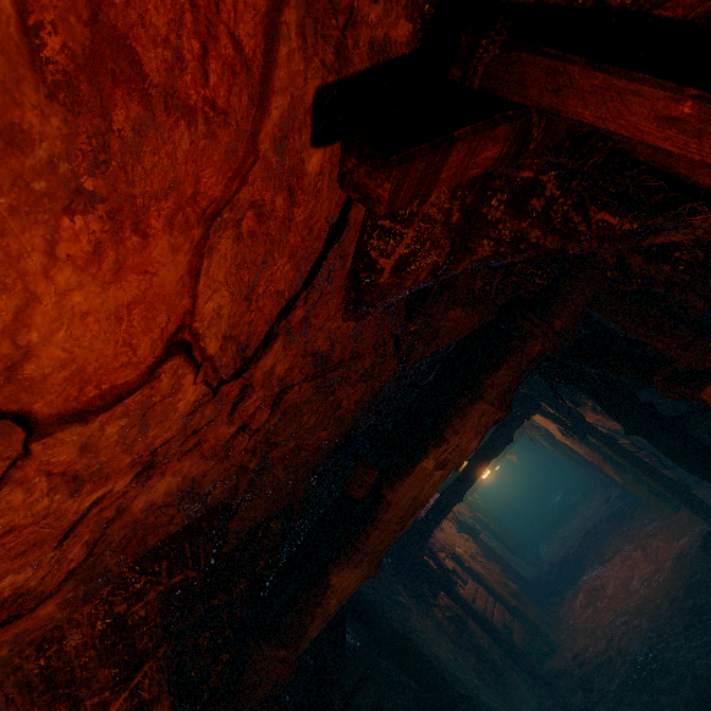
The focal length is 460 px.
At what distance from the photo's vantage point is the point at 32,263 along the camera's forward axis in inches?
40.4

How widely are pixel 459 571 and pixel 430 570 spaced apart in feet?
10.2

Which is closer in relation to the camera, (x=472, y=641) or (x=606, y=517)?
(x=472, y=641)

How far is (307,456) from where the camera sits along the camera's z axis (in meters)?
3.44

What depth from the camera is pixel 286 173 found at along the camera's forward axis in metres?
1.57

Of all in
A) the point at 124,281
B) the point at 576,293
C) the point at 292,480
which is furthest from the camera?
the point at 292,480

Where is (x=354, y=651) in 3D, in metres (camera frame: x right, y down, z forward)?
(-0.02, 3.84, 5.67)

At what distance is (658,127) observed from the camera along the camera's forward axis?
60.1 inches

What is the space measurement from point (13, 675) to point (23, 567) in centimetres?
102

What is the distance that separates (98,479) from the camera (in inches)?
64.7

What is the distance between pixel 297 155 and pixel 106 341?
2.75 ft

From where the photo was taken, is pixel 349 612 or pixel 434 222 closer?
pixel 434 222

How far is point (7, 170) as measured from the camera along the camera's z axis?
2.98 feet

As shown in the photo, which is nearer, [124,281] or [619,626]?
[124,281]

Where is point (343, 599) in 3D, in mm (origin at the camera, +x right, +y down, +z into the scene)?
(-89, 1825, 3292)

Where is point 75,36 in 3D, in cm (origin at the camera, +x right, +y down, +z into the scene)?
(-51, -58, 89)

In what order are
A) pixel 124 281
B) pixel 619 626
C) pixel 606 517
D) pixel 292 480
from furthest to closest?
pixel 606 517 > pixel 619 626 > pixel 292 480 > pixel 124 281

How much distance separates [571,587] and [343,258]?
14.0m

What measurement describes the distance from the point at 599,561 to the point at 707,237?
12.6m

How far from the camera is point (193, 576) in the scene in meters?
2.75

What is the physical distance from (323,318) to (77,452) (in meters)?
1.29

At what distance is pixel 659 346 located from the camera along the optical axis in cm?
313

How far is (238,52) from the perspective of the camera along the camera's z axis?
1187mm
